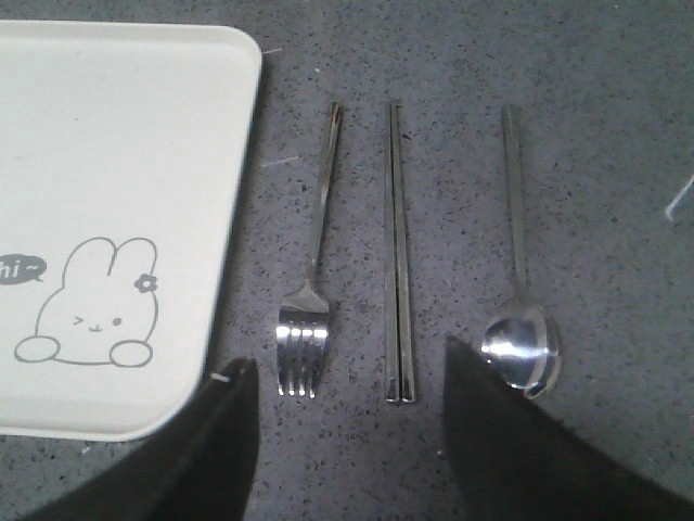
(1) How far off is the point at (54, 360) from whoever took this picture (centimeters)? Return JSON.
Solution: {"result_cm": 26.1}
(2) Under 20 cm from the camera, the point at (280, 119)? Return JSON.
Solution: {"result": false}
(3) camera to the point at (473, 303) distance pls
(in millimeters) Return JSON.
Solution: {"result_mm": 271}
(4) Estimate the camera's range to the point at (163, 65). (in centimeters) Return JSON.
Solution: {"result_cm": 36.1}
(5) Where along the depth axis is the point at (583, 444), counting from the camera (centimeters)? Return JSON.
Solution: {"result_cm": 7.7}
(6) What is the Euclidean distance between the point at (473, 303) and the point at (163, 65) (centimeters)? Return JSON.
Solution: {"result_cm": 25.6}
